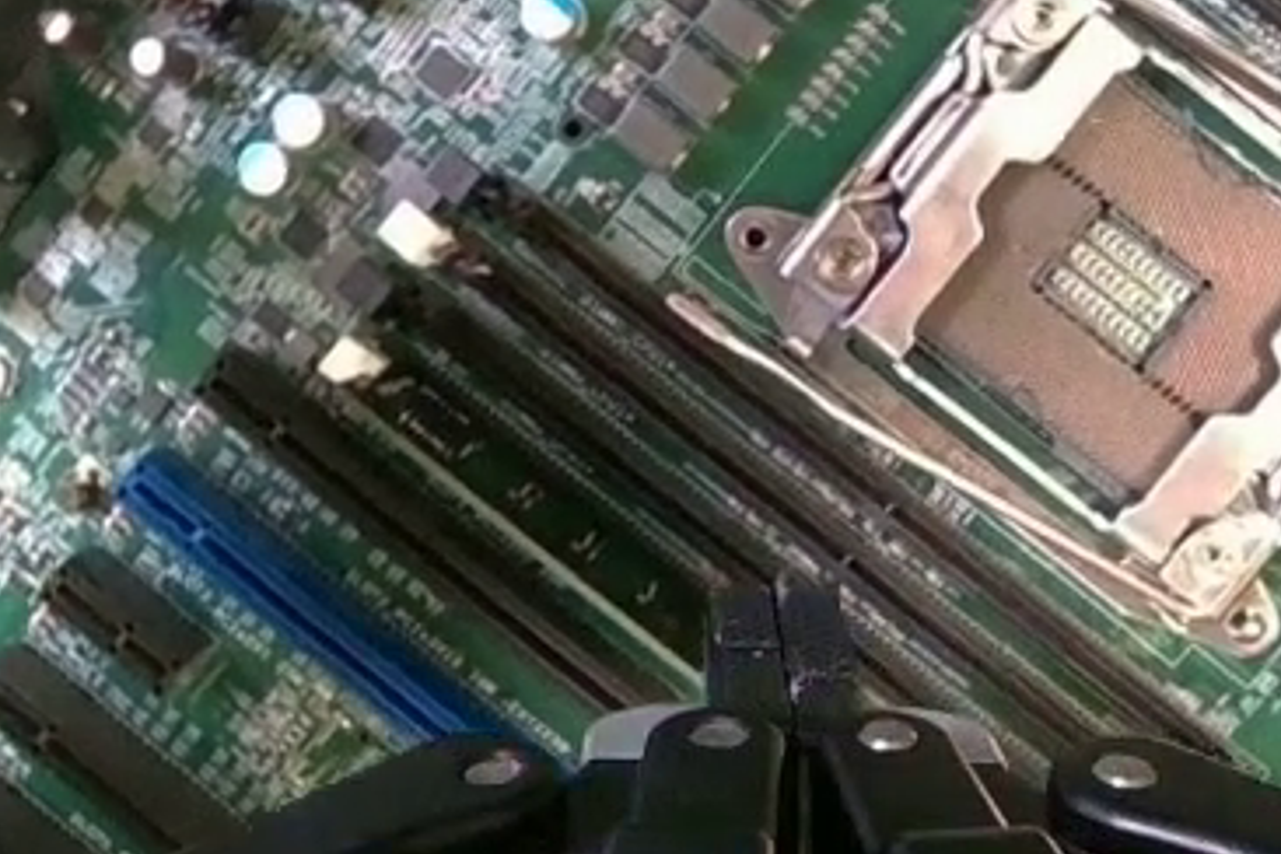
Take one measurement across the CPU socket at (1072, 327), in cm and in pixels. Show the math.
Actual span ≈ 7.5 cm
Edge pixels: (966, 476), (1261, 67)
Span in pixels = √((1261 − 966)² + (476 − 67)²) = 504 px
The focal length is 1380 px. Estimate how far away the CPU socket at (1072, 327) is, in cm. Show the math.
Depth = focal length × actual span / span in pixels = 1380 × 7.5 / 504 = 20.5 cm
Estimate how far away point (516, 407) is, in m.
0.210
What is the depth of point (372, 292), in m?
0.196
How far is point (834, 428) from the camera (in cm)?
21.0
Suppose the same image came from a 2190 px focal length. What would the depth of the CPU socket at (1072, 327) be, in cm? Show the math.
Depth = focal length × actual span / span in pixels = 2190 × 7.5 / 504 = 32.6 cm
